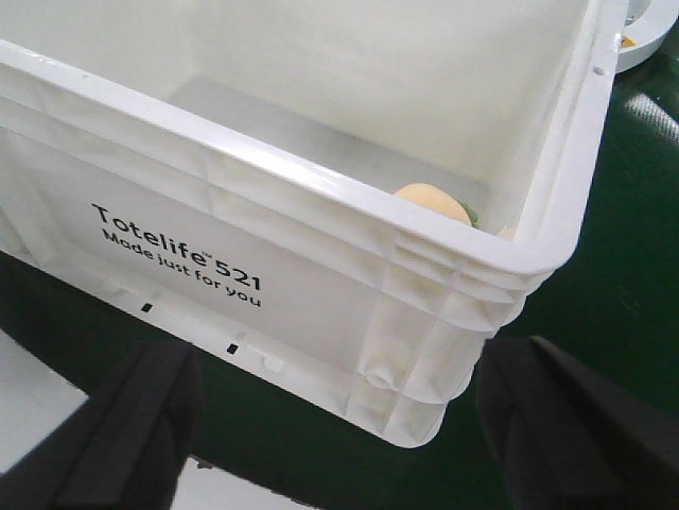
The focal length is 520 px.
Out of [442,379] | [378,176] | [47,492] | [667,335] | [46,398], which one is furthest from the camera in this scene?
[378,176]

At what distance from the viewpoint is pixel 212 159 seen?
0.680 feet

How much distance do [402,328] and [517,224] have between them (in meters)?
0.075

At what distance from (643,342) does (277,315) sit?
292mm

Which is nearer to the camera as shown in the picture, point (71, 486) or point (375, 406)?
point (71, 486)

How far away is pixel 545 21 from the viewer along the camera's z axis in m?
0.374

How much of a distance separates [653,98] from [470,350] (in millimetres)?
513

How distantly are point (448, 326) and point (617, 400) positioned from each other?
0.480 feet

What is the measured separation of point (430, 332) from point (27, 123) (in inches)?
8.61

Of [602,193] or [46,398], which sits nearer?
[46,398]

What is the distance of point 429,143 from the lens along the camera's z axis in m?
0.501

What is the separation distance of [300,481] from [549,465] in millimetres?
278

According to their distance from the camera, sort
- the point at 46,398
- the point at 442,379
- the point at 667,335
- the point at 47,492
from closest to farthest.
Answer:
the point at 47,492 < the point at 442,379 < the point at 46,398 < the point at 667,335

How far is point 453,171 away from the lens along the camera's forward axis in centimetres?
51.3

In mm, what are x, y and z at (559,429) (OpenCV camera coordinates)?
(34, 29, 80)

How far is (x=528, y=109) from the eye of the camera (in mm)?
412

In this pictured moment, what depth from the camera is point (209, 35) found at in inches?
20.57

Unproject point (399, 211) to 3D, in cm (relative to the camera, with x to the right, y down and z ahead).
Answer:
(2.2, -0.9, 18.8)

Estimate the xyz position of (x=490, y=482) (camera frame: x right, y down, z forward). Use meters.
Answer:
(0.094, 0.152, 0.328)

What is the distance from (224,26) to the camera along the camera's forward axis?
1.656 ft

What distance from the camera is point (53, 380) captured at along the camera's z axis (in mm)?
346

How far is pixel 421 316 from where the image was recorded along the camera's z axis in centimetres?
22.9

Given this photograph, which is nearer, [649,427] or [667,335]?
[649,427]
